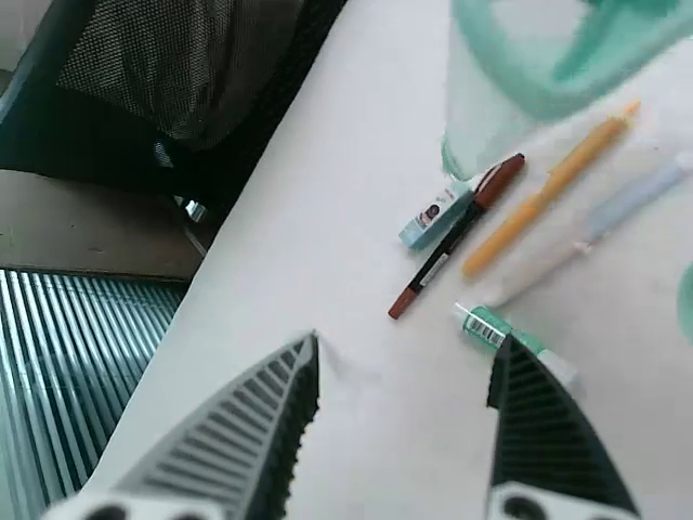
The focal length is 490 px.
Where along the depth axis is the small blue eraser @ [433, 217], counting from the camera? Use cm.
34.5 centimetres

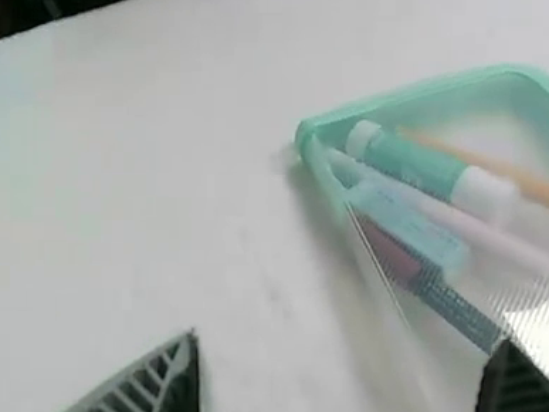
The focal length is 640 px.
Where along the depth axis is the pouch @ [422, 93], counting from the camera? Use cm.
34.3 centimetres

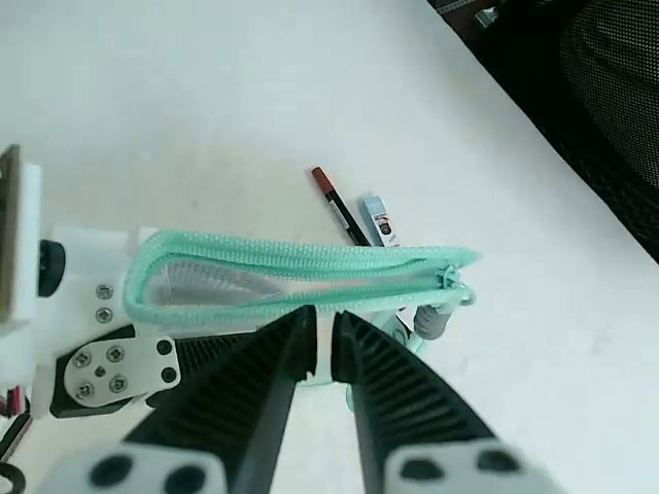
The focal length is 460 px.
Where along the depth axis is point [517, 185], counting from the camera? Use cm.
44.7 centimetres

